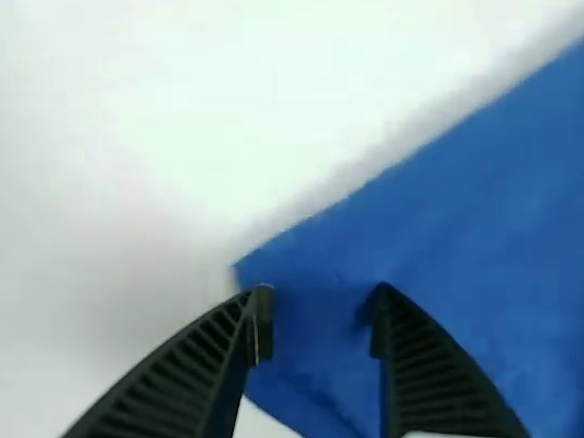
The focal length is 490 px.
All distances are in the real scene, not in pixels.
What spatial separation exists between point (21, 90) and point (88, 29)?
24mm

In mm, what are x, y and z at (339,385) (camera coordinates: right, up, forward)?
(14, -50, 146)

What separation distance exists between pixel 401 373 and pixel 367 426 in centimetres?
6.3

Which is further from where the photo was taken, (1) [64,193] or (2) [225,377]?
(1) [64,193]

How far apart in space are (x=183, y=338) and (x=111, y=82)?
6.6cm

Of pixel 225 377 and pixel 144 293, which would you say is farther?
pixel 144 293

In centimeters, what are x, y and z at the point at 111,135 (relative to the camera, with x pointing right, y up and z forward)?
(-4.7, 2.2, 13.0)

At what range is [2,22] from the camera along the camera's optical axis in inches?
4.83

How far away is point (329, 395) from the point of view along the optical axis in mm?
147

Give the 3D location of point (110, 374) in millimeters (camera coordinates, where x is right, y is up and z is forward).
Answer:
(-56, -48, 153)

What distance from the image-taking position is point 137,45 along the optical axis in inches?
4.83

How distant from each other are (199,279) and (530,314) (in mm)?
95

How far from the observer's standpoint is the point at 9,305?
0.146 meters

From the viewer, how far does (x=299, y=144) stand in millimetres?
128

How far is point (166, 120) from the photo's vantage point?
0.128 m

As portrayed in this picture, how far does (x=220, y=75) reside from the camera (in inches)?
4.87

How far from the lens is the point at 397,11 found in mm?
117

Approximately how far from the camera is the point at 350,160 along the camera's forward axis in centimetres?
12.9

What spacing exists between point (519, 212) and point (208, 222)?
8.3 centimetres

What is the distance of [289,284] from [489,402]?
6.2cm
